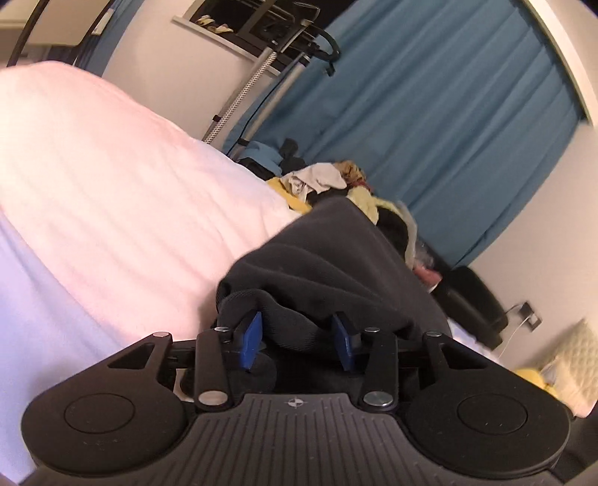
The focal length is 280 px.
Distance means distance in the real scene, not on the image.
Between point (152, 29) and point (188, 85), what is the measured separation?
0.44 meters

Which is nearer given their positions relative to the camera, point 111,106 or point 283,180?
point 111,106

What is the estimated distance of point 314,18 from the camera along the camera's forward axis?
769mm

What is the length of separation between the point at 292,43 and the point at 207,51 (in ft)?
1.74

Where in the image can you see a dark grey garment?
[336,262]

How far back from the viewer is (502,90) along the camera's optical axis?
3.573 feet

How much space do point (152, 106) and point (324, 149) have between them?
946 mm

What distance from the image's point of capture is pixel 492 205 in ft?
4.92

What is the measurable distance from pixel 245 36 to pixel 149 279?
4.943ft

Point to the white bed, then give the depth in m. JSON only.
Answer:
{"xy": [112, 180], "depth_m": 0.220}

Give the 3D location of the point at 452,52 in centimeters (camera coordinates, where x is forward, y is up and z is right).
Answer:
(102.1, 104.4, 83.0)

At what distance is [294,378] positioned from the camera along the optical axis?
0.15 m

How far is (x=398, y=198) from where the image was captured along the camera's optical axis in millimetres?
1472

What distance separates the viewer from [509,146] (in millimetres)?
1273

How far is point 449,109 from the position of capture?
3.954 ft

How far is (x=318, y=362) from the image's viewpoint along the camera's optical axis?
0.482 feet

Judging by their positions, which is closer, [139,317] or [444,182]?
[139,317]

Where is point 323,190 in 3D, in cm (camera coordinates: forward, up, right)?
(107.2, 23.3, 11.1)

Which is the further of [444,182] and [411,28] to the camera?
[444,182]
